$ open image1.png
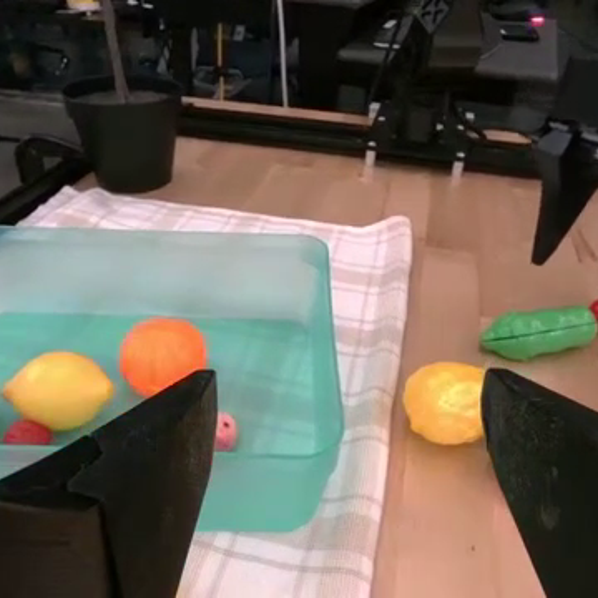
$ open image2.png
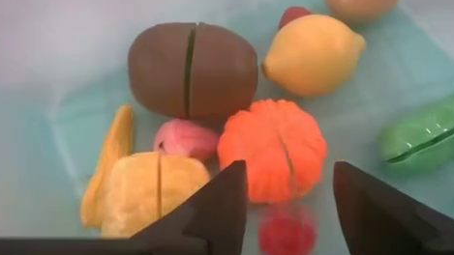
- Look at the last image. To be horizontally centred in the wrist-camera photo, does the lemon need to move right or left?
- Left
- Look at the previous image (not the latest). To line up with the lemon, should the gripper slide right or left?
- Left
